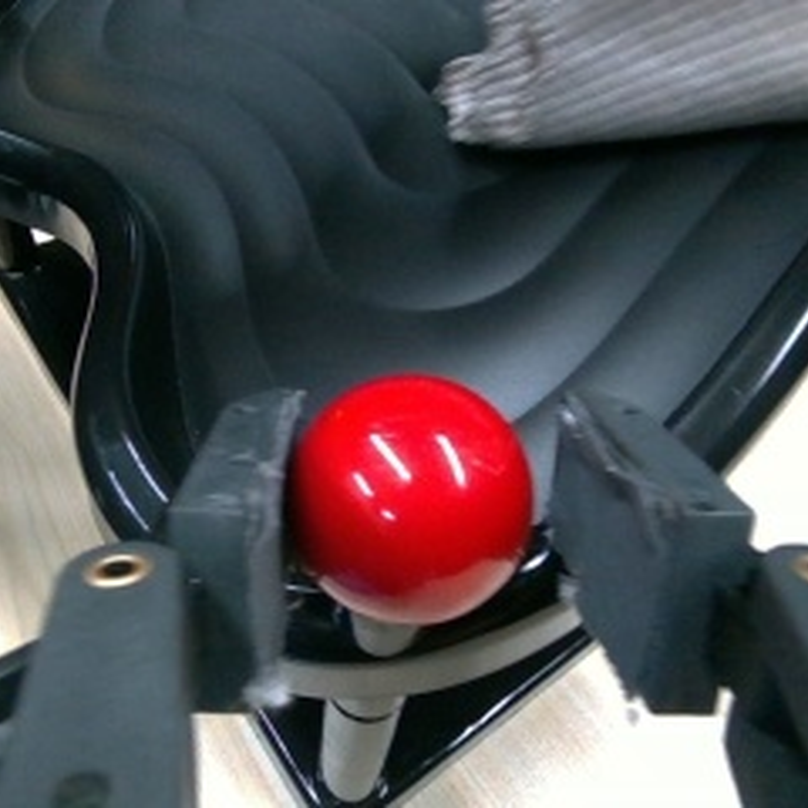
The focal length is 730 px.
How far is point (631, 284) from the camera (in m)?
0.147
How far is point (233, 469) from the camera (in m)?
0.081
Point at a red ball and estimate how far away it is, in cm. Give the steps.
Pixel: (409, 479)
Opposite edges: (410, 375), (410, 624)
Apparent span = 624 - 375 = 249 px
Actual span ≈ 3.0 cm
Distance from the camera = focal length · actual span / apparent span = 730 · 3.0 / 249 = 8.8 cm
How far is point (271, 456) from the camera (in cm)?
8.4
